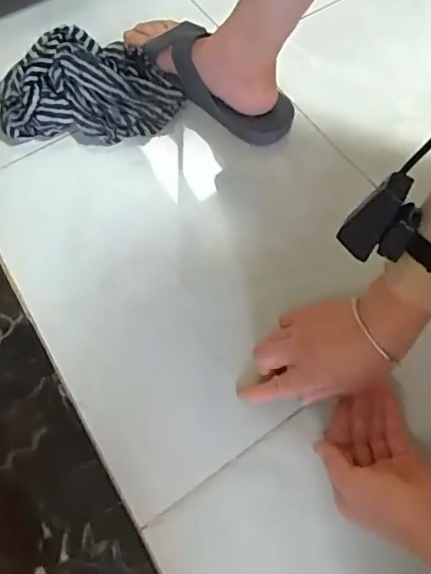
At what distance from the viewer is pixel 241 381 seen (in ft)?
1.80

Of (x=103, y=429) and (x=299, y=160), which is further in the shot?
(x=299, y=160)

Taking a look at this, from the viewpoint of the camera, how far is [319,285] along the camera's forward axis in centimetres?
58.3

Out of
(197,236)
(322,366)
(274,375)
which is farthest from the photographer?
(197,236)

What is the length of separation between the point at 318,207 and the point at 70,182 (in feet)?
0.92

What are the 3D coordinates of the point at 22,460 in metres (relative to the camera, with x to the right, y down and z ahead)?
(-0.166, 0.144, 0.501)

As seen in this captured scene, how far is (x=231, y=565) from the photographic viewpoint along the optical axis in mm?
507

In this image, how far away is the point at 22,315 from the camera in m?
0.56

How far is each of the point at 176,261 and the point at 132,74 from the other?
23.9 cm

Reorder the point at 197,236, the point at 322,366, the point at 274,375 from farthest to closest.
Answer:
the point at 197,236, the point at 274,375, the point at 322,366

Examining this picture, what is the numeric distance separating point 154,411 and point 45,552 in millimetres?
138

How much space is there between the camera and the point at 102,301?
1.866 feet

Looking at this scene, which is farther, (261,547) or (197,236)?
(197,236)

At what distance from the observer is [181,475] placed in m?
0.52

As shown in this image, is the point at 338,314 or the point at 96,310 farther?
the point at 96,310

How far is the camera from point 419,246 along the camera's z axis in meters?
0.41

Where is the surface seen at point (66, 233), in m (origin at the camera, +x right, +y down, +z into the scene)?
(-0.161, -0.058, 0.587)

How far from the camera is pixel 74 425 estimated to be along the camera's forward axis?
0.53m

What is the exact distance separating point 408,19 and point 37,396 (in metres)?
0.65

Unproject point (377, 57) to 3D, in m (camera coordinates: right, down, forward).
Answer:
(0.212, -0.299, 0.691)

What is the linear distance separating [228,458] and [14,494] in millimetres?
183

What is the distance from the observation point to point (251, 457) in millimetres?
531

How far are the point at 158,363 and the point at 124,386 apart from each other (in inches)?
1.49
